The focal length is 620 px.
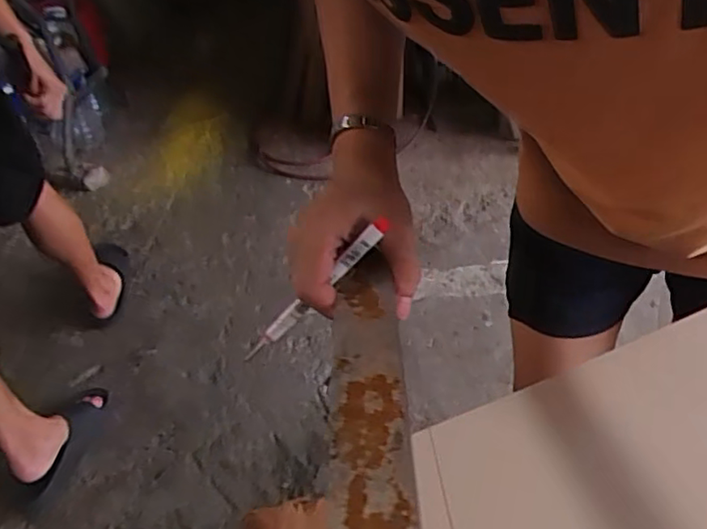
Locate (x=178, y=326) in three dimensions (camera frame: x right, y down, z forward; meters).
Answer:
(-0.433, 0.154, 1.657)

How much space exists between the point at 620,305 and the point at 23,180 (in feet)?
3.55

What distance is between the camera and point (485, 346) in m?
1.42

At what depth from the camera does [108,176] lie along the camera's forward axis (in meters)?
2.27

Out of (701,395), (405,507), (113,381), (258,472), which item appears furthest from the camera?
(113,381)

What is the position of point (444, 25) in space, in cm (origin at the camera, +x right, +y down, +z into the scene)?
(4.3, -11.4, 28.4)

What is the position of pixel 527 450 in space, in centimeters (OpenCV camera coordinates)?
(10.8, 11.4, 37.6)

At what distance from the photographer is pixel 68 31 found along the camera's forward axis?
8.126 feet

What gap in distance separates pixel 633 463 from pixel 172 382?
128.5 cm

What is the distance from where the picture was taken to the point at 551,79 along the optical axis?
0.902 ft

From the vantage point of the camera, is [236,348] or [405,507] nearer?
[405,507]

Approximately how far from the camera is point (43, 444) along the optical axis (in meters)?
1.28

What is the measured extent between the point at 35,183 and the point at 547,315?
1021 millimetres

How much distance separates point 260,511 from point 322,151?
1.94 m

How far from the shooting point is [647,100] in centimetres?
26.4

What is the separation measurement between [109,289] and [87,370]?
0.20 m

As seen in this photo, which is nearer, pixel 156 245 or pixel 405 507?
pixel 405 507

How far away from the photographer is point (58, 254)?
4.643 feet

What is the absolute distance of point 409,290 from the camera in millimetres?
401

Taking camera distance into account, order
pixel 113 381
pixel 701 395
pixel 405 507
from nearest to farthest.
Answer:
pixel 405 507 → pixel 701 395 → pixel 113 381

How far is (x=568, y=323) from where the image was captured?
0.61 metres

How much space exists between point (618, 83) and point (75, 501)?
1329mm

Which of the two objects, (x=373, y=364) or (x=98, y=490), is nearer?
(x=373, y=364)
